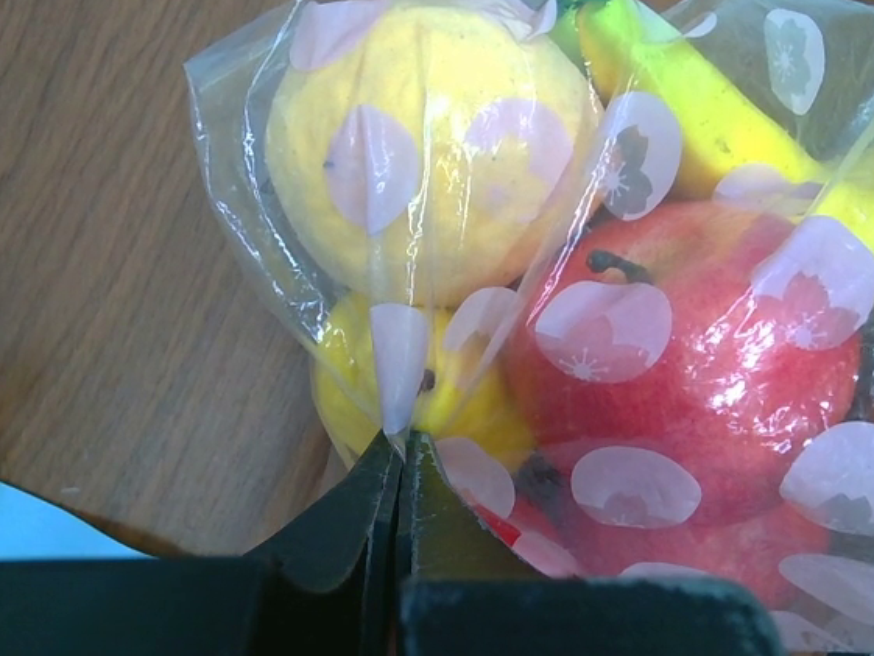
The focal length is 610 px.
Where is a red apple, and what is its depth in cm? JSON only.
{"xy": [684, 349], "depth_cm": 12.6}
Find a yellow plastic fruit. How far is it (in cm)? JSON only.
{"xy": [438, 72], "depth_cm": 13.2}
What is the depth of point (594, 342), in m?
0.131
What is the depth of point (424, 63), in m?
0.133
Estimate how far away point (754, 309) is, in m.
0.125
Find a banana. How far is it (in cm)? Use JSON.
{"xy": [633, 50], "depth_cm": 14.0}
